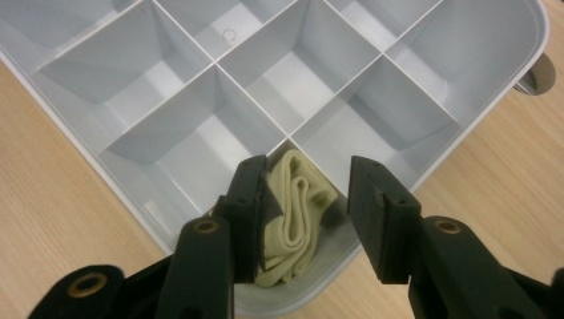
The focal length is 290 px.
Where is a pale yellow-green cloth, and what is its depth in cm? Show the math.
Position in the image: (303, 192)
Endpoints: (292, 276), (305, 159)
Size in pixels = sqrt((305 - 292)**2 + (276 - 159)**2) = 118 px
Real size ~ 6.1 cm
Depth = focal length * real size / size in pixels = 290 * 6.1 / 118 = 15.0 cm
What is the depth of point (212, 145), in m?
0.209
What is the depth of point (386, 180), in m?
0.084
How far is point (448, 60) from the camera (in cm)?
22.0
